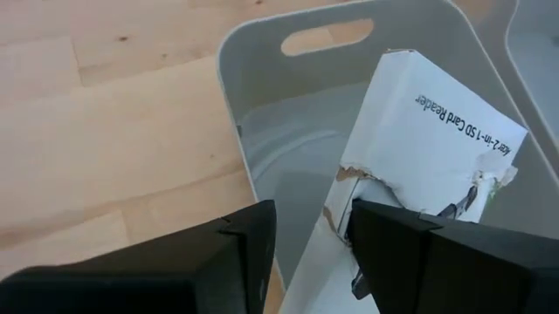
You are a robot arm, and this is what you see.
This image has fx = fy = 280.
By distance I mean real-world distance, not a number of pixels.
As the crow flies, point x=15, y=111 to point x=357, y=135 is 22.4 cm.
The camera depth at point x=45, y=214 is 17.3 cm.
For point x=83, y=201 versus point x=175, y=91, closer to the camera is point x=83, y=201.
